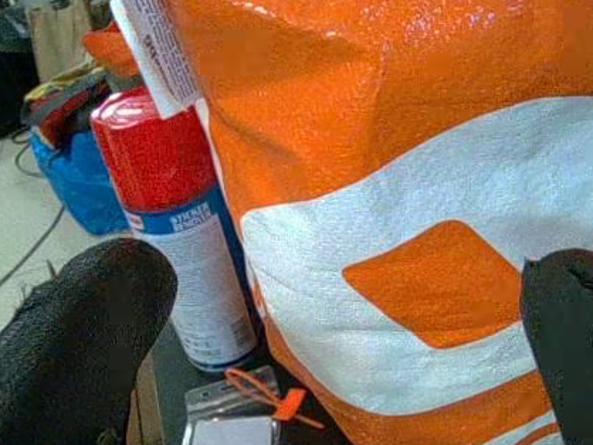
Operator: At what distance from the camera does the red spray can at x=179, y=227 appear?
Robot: ~331mm.
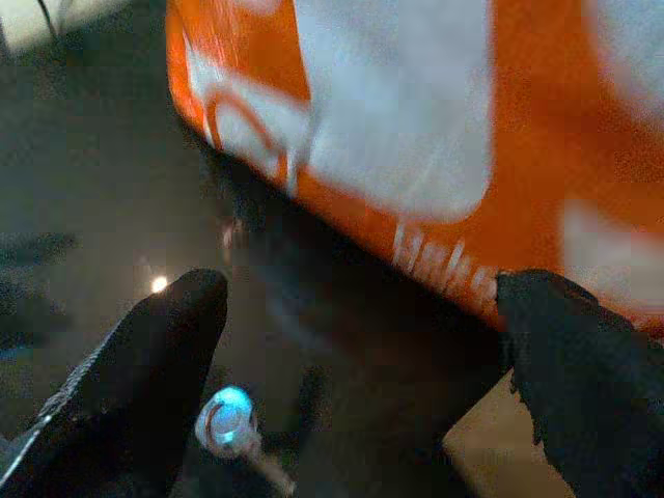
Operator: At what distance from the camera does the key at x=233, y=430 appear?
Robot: ~198mm.
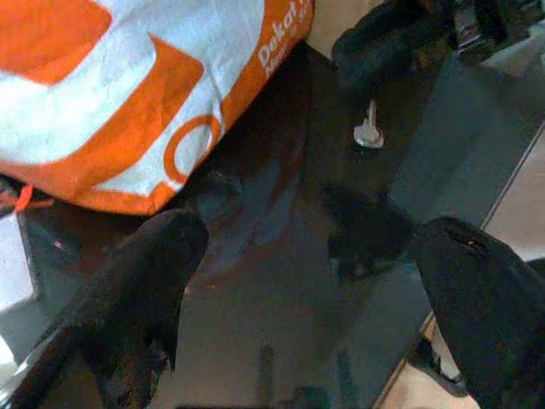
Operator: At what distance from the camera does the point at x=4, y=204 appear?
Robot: ~271mm.
